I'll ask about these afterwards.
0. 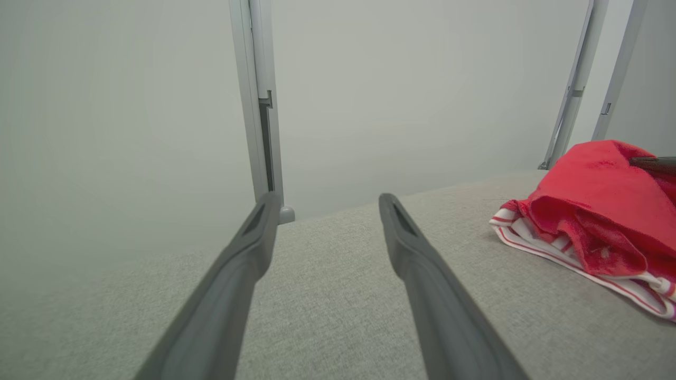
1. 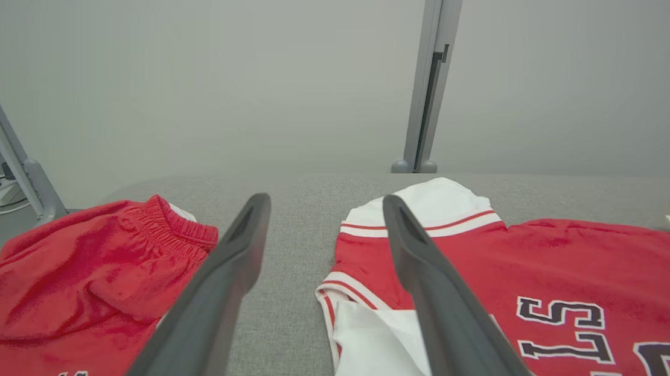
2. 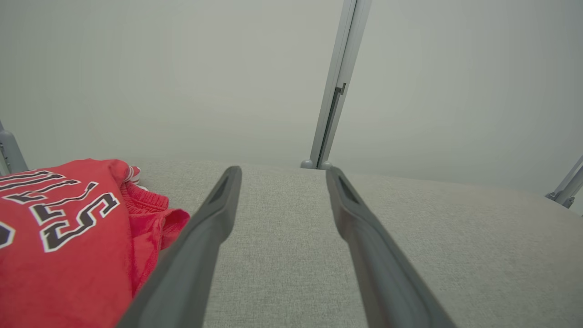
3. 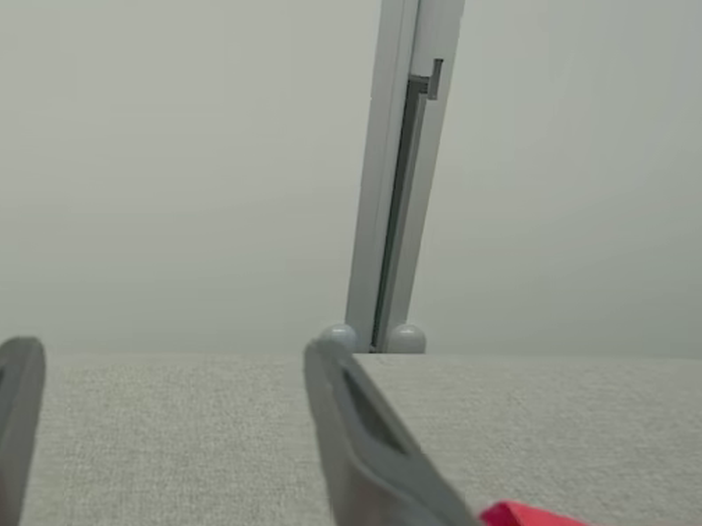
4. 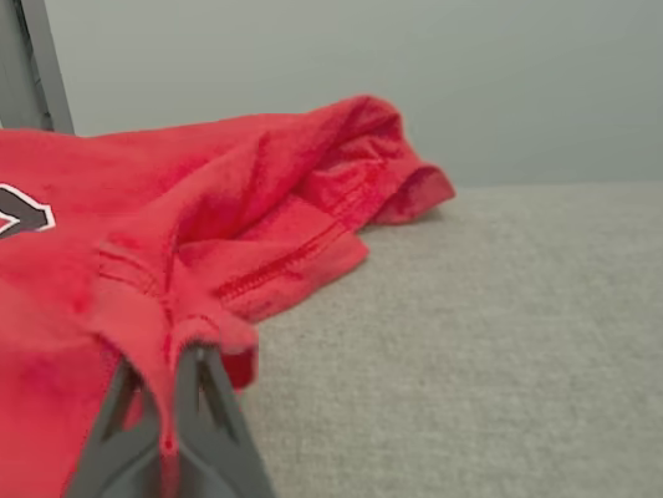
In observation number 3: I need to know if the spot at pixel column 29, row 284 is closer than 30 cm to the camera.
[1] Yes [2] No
2
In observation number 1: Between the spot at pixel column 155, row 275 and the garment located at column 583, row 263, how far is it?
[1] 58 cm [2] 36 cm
2
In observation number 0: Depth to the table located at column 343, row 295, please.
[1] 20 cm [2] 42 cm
1
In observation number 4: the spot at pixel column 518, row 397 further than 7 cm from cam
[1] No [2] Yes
2
